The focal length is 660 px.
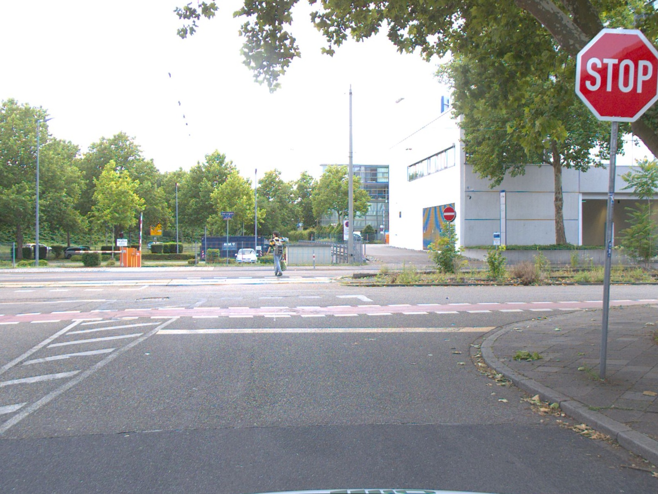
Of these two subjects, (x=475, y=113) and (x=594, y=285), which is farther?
(x=594, y=285)

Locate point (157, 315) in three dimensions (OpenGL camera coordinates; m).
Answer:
(-3.36, -1.29, -13.12)

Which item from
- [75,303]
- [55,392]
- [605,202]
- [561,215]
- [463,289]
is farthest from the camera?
[605,202]

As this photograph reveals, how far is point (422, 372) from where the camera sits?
7.90m

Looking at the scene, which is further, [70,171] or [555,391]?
[70,171]

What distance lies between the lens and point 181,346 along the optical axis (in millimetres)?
9356

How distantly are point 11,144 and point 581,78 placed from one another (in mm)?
76614

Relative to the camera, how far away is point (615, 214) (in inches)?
2228

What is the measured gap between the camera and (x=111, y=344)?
959 cm

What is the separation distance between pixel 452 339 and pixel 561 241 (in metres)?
32.3

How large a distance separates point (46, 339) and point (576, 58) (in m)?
8.22

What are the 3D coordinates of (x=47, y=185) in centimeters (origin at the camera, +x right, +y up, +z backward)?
(-3388, 712, -8080)

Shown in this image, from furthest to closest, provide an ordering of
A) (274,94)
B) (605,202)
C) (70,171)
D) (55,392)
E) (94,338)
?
(70,171)
(605,202)
(274,94)
(94,338)
(55,392)

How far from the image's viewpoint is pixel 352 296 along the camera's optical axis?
17286 mm

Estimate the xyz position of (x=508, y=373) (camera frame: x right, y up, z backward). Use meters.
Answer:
(2.07, -1.39, -7.63)

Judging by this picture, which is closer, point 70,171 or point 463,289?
point 463,289

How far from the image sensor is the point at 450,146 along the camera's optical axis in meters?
47.1

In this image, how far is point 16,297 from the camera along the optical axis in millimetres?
18400

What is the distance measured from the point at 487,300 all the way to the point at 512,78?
6.38 meters

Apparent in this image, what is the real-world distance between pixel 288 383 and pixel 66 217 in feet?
258

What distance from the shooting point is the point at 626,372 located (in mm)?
7160

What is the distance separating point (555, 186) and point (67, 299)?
31313mm

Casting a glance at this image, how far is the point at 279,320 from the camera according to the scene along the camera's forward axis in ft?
41.6
